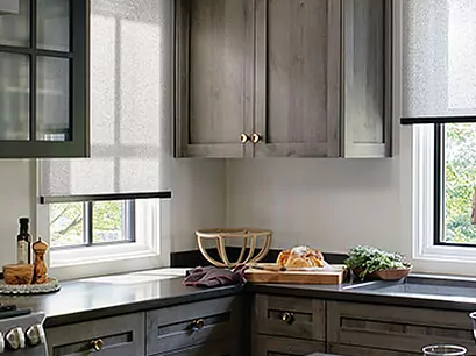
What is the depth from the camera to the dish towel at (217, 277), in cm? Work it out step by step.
Edges: (183, 279), (244, 277)
Real size across the line of sight ≈ 24.1 cm
Size in the image = sqrt((244 - 183)^2 + (279 - 277)^2) = 61 px
Focal length ≈ 990 px
Depth = focal length * real size / size in the image = 990 * 24.1 / 61 = 391.1 cm
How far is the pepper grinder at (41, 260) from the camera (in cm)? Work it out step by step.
Edges: (40, 237), (40, 284)
Real size across the line of sight ≈ 17.3 cm
Size in the image = 284 - 237 = 47 px
Depth = focal length * real size / size in the image = 990 * 17.3 / 47 = 364.4 cm
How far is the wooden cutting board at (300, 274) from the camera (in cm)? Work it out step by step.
Edges: (244, 274), (344, 274)
Real size across the line of sight ≈ 39.3 cm
Size in the image = 344 - 244 = 100 px
Depth = focal length * real size / size in the image = 990 * 39.3 / 100 = 389.1 cm
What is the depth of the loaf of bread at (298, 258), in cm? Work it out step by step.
Edges: (276, 263), (326, 261)
Real size across the line of sight ≈ 20.3 cm
Size in the image = sqrt((326 - 276)^2 + (263 - 261)^2) = 50 px
Depth = focal length * real size / size in the image = 990 * 20.3 / 50 = 401.9 cm
